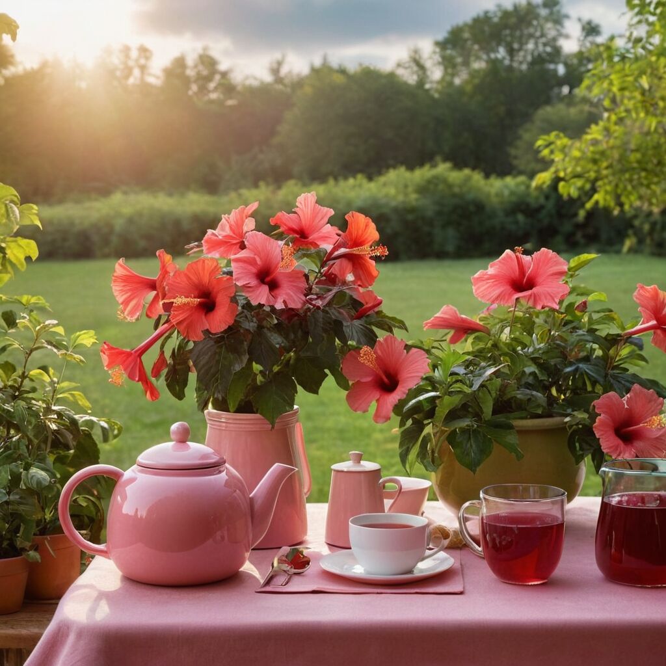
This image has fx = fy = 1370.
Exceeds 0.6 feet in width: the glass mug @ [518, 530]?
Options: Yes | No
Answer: No
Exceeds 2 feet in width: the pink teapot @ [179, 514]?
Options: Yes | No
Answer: No
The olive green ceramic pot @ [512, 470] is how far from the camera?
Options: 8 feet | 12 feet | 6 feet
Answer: 6 feet
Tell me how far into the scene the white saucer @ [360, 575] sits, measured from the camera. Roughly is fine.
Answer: 5 feet
